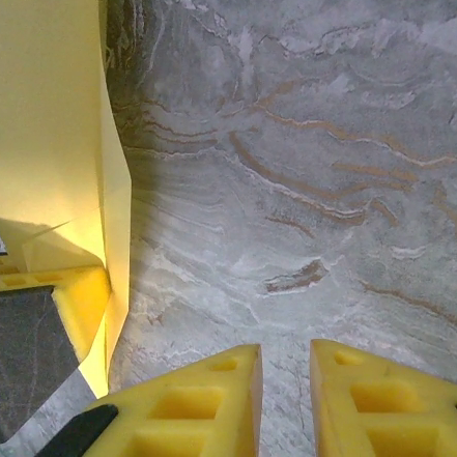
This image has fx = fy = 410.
> Tell me the sideways distance I'd have to cover to line up with the paper at column 35, row 148. Answer in mm.
left 96
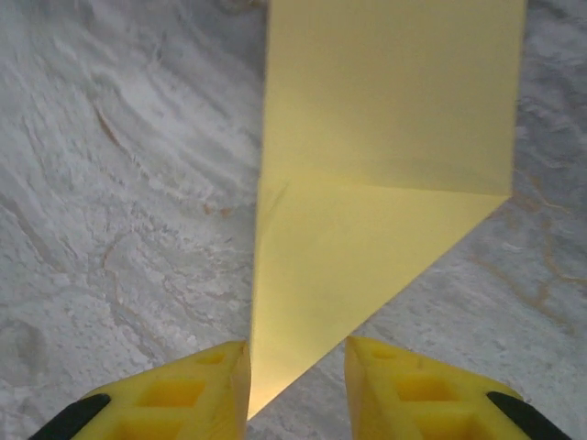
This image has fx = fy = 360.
> Tell me the sideways distance I'd have to cover to line up with the paper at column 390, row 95. Answer in mm.
right 35
